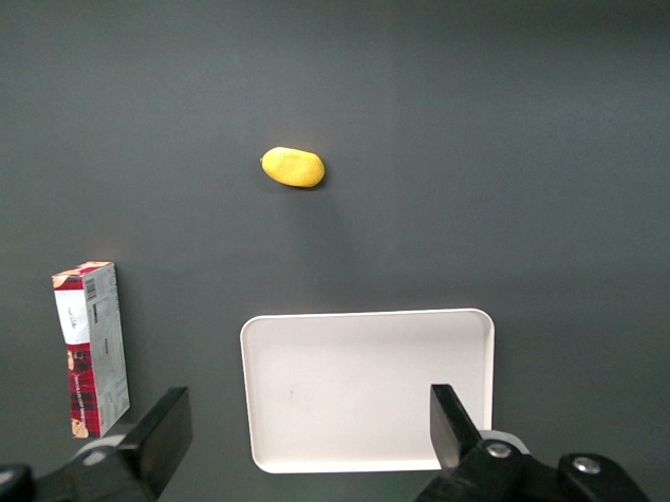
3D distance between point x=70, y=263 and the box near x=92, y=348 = 14.8 cm.
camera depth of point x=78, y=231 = 60.5 cm.
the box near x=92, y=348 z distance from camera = 54.9 cm.
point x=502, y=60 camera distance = 54.7 cm.
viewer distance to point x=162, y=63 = 56.1 cm.
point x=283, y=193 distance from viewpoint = 58.6 cm.
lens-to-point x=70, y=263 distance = 61.4 cm.
